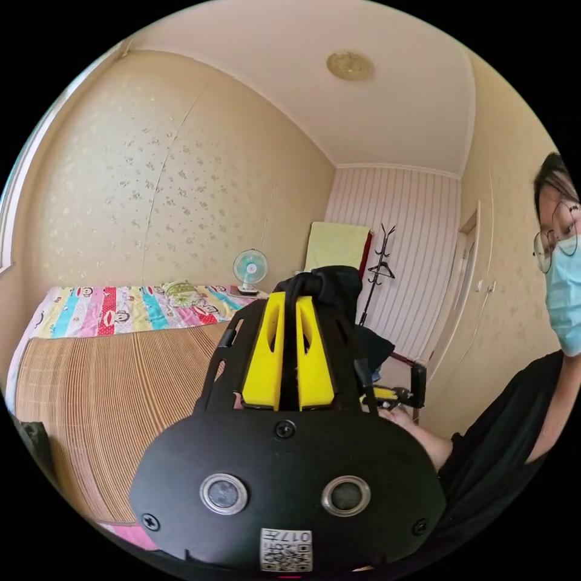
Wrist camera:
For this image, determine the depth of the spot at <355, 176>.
279.7 centimetres.
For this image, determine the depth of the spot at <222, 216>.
184.2 centimetres.
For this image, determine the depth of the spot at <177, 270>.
164.3 centimetres.
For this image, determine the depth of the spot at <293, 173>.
234.8 centimetres.
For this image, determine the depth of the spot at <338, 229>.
278.1 centimetres.
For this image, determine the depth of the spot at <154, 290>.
139.3 centimetres.
